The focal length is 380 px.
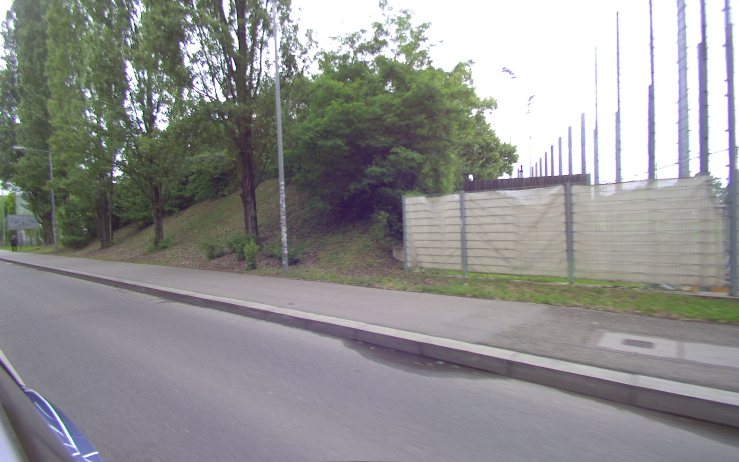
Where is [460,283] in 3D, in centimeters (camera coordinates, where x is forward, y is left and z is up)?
(860, -216, -116)

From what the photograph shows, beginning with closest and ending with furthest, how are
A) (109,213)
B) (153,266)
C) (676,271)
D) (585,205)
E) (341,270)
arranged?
1. (676,271)
2. (585,205)
3. (341,270)
4. (153,266)
5. (109,213)

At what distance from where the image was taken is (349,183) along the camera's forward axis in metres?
15.5

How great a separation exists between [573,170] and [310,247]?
495 inches

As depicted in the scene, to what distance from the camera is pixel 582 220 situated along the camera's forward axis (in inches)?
322

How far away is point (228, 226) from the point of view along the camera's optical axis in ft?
71.0

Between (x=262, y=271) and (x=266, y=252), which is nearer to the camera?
(x=262, y=271)

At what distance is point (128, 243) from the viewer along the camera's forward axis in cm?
2825

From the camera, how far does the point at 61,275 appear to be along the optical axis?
51.7 ft

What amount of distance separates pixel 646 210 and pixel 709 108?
2075 mm

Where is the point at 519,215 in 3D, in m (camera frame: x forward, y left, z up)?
(9.03, -3.65, 0.33)

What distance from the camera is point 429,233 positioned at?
34.7 feet

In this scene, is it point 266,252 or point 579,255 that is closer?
point 579,255

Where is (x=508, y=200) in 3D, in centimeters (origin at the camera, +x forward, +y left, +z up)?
(912, -343, 68)

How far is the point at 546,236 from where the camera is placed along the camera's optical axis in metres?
8.67

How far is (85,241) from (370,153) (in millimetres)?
31186

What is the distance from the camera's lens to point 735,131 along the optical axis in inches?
255

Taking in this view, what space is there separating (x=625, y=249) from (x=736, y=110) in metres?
2.83

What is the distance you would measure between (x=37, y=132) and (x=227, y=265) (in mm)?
31150

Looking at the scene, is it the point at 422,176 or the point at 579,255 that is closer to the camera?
the point at 579,255

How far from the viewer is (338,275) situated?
34.6 ft

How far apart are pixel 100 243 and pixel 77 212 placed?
4.31 metres

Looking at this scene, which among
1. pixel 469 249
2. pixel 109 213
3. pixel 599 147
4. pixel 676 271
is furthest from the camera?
pixel 109 213
